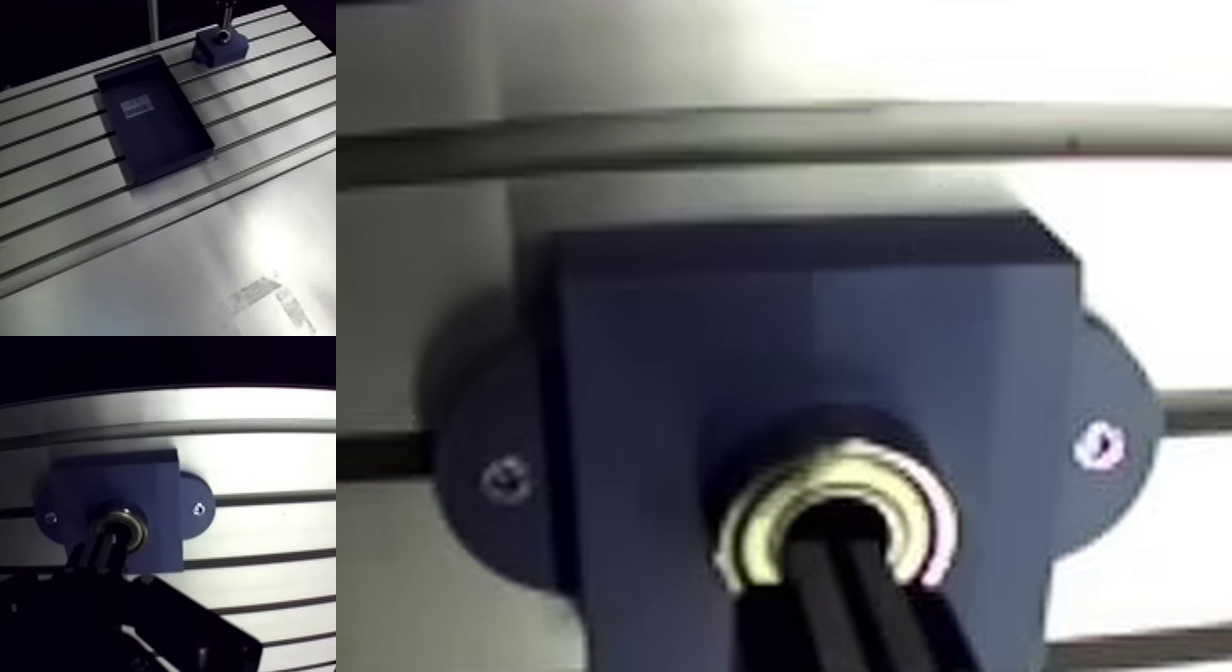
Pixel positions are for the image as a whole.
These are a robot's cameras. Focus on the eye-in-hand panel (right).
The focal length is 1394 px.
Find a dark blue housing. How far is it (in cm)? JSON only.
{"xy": [800, 348], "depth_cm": 19.2}
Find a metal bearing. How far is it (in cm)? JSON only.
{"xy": [792, 482], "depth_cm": 19.2}
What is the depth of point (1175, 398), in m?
0.23
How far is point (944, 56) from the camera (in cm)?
19.7
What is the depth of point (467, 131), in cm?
20.8
